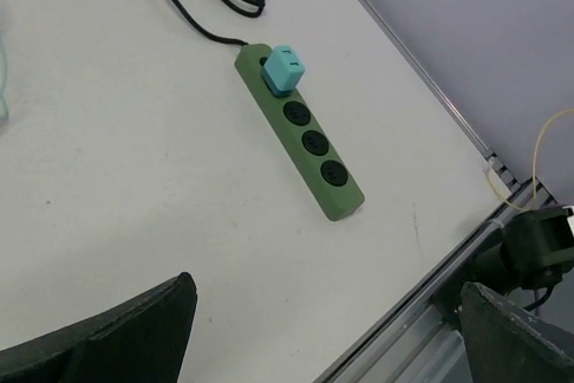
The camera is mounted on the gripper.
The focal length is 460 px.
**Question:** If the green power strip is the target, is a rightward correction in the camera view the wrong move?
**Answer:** yes

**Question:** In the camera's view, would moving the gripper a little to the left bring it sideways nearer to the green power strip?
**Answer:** yes

